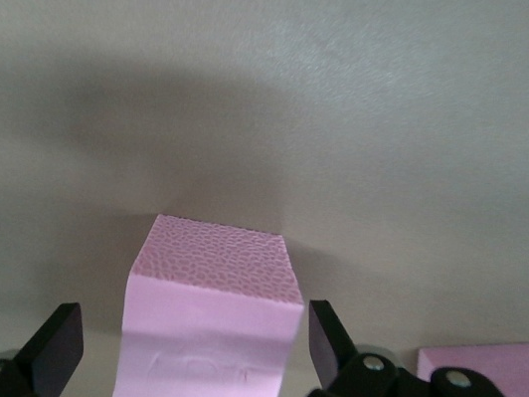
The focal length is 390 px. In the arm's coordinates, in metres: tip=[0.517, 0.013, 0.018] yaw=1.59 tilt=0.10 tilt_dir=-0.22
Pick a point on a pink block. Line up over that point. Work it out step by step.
Pink block: at (208, 325)
Where the gripper would land: (195, 308)
Offset right in the image: about 0.007 m
Offset up in the image: about 0.016 m (as if seen from straight overhead; perspective puts the point's pixel below the landing spot)
Image right, in the arm's axes = (cos(yaw), sin(yaw)) = (cos(1.59), sin(1.59)) = (-0.019, 1.000)
Image up, in the arm's axes = (-sin(yaw), cos(yaw)) = (-1.000, -0.019)
Move = offset right * image right + offset up * image up = 0.007 * (-0.019, 1.000) + 0.016 * (-1.000, -0.019) = (-0.016, 0.007) m
Goal = tip + move = (0.517, 0.013) + (-0.016, 0.007) = (0.501, 0.020) m
Length of the move = sqrt((-0.016)^2 + 0.007^2) = 0.017 m
Lined up to begin with (within 0.02 m)? 0.017 < 0.02, so yes
